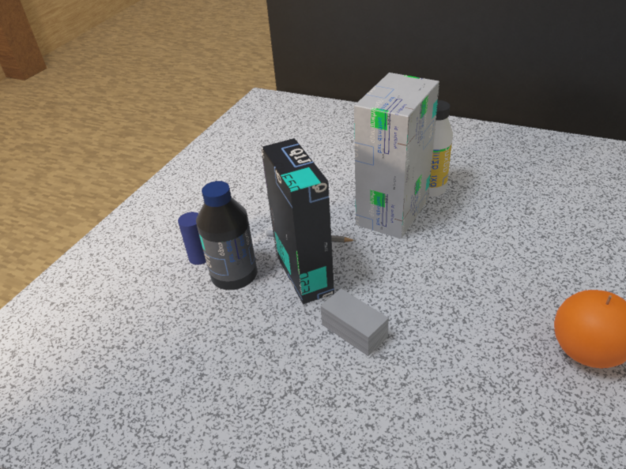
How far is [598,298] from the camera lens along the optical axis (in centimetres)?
50.1

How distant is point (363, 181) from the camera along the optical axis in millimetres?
660

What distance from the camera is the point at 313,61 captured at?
108.6cm

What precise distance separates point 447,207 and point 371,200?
124 mm

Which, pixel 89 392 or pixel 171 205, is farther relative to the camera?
pixel 171 205

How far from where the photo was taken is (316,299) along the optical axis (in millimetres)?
614

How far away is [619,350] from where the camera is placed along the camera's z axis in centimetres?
48.4

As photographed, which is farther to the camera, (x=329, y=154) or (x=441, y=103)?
(x=329, y=154)

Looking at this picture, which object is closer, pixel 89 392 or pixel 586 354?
pixel 586 354

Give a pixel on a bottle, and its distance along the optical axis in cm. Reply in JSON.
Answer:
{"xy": [226, 238], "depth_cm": 58.4}

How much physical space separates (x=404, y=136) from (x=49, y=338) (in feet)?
1.474

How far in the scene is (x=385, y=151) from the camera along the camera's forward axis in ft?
2.023

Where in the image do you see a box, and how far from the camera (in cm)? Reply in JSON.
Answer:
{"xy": [299, 218], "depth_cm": 53.2}

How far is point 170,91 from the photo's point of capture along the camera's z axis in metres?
2.532

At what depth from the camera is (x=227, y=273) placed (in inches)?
24.30

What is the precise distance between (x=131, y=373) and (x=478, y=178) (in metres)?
0.529

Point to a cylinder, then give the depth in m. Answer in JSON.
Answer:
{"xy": [191, 238], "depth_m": 0.644}

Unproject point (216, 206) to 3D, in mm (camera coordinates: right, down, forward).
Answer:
(-102, -30, 572)

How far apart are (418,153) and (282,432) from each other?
35.1cm

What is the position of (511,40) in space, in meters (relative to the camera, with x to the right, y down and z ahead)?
(0.333, -0.325, 0.905)
